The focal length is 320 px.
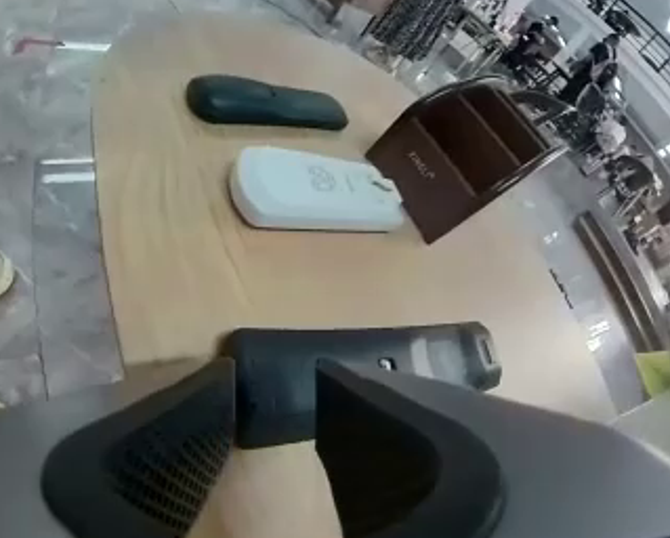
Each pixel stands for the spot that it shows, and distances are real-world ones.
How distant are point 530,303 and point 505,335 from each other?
0.293ft

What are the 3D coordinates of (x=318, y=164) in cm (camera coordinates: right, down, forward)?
(-1.0, -6.7, 20.0)

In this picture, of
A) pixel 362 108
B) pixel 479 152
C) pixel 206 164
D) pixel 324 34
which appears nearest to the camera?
pixel 206 164

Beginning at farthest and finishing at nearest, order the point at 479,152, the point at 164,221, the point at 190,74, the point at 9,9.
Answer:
the point at 9,9
the point at 479,152
the point at 190,74
the point at 164,221

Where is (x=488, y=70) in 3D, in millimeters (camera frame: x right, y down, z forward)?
(2146, -2490, 3579)

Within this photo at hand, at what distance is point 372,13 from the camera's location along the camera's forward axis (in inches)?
76.57

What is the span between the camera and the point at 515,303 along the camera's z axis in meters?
0.33

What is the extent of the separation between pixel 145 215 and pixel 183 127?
0.253 ft

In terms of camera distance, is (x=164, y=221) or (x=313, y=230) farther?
(x=313, y=230)

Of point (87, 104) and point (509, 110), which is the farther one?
point (87, 104)

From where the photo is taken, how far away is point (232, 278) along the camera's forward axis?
15.7cm

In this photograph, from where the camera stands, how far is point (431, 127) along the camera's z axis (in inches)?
10.64

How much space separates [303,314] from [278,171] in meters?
0.08

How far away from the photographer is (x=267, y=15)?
1429 millimetres

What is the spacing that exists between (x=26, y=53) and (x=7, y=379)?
2.954 ft

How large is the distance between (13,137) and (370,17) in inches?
99.16

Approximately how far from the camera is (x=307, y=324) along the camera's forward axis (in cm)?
17.2

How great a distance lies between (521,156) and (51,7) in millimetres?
1463

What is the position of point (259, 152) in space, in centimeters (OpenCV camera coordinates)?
(-4.4, -6.9, 17.7)

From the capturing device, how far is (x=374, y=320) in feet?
0.67

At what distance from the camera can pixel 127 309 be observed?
119mm

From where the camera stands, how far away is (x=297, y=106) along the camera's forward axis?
0.24 metres

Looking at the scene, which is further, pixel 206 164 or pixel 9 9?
pixel 9 9
